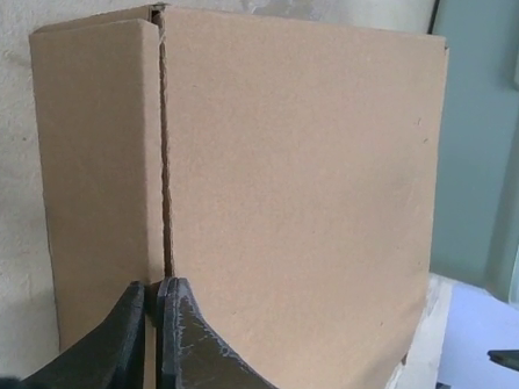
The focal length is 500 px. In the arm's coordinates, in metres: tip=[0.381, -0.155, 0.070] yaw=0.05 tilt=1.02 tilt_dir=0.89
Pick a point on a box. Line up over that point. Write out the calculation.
Box: pixel (239, 129)
Going straight down, the gripper lands at: (91, 264)
Gap right in the image ≈ 0.032 m
Gap up in the image ≈ 0.046 m
Image right, in the arm's axes = (cos(yaw), sin(yaw)) = (cos(0.05), sin(0.05)) = (0.999, 0.050)
Image up, in the arm's axes = (-sin(yaw), cos(yaw)) = (-0.050, 0.999)
Move = gap right × image right + gap up × image up = 0.032 × (0.999, 0.050) + 0.046 × (-0.050, 0.999) = (0.030, 0.048) m
Target = tip + move = (0.381, -0.155) + (0.030, 0.048) = (0.411, -0.107) m
Length of the move = √(0.030² + 0.048²) = 0.057 m
Lined up to begin with (within 0.02 m)? 0.057 ≥ 0.02, so no
